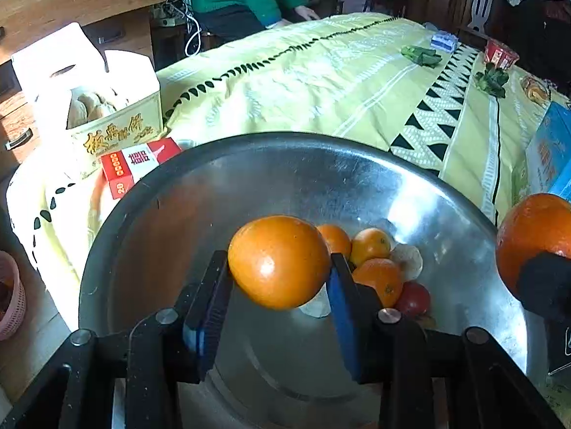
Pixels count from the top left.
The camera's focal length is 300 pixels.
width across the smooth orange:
1.4 inches
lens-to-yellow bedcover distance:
20.6 inches
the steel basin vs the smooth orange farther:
the steel basin
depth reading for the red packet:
10.6 inches
